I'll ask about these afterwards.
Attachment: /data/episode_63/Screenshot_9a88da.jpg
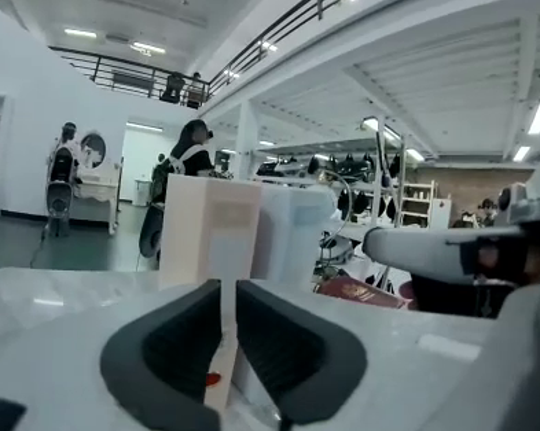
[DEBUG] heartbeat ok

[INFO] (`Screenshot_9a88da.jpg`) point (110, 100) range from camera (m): 2.39
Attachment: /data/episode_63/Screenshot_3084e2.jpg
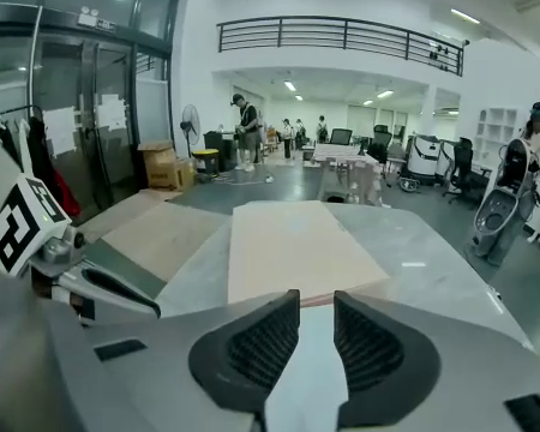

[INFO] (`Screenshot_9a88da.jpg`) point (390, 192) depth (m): 1.81
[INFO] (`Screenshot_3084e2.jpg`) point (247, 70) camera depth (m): 3.73
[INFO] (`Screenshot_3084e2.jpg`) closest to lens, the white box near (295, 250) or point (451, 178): white box near (295, 250)
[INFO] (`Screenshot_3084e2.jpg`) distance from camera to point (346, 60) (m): 2.87
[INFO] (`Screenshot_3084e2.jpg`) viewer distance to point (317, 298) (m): 0.23
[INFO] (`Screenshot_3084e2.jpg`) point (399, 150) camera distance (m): 3.15
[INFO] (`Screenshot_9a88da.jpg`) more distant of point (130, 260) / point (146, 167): point (146, 167)
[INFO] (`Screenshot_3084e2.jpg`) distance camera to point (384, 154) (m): 3.00
